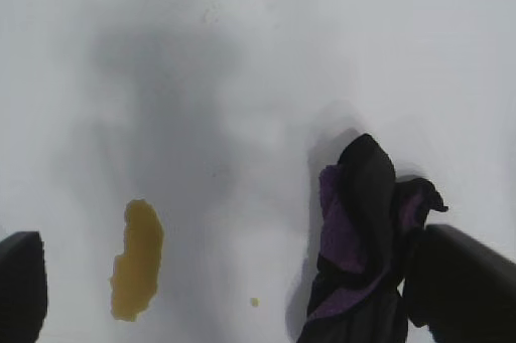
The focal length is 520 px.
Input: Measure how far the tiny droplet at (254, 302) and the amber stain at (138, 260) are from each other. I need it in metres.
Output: Straight line: 0.080 meters.
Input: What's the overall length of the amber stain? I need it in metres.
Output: Best guess, 0.077 meters.
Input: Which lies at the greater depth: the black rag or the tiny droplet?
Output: That would be the tiny droplet.
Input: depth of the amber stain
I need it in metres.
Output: About 0.330 meters from the camera.
